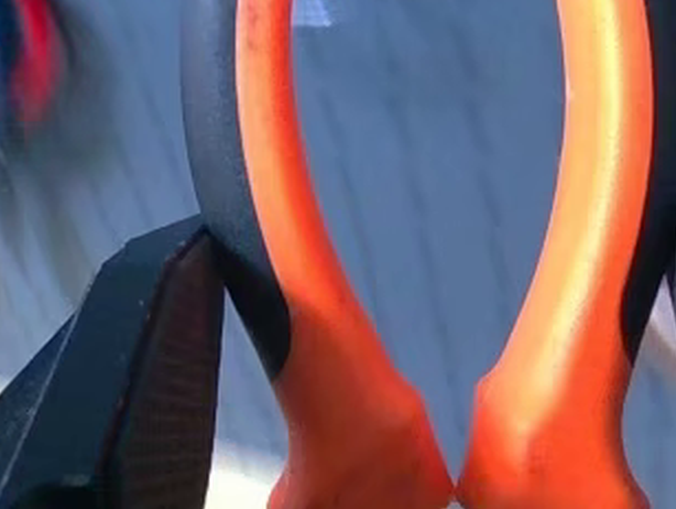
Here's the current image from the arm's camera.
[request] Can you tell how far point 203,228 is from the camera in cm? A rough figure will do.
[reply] 9 cm.
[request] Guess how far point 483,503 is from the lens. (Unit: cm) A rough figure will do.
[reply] 9 cm.
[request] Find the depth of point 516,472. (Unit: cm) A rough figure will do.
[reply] 9 cm.
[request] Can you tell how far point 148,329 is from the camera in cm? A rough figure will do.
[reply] 8 cm.
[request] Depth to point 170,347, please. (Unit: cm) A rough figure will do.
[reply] 8 cm.
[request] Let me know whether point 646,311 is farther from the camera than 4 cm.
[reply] Yes.
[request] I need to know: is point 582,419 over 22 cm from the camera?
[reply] No.
